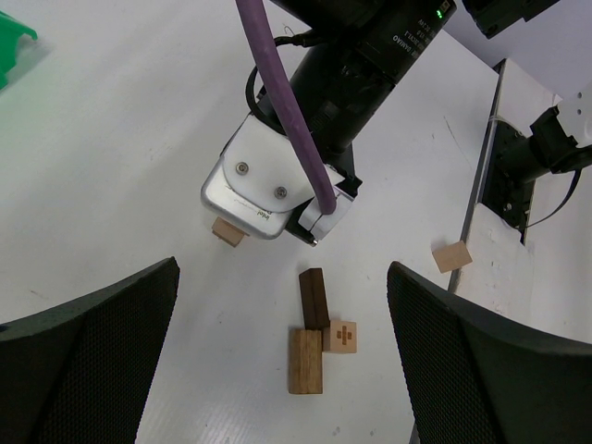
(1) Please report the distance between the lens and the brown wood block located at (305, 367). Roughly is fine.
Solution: About 35 centimetres from the camera.
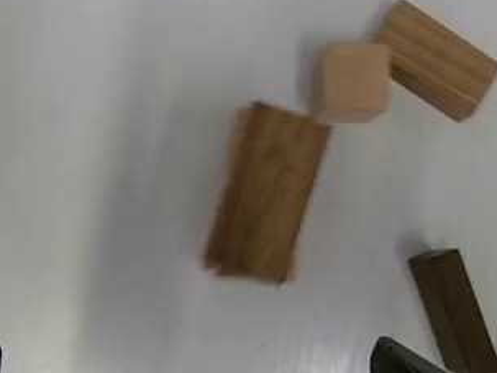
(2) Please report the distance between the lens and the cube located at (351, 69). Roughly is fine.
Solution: About 29 centimetres from the camera.
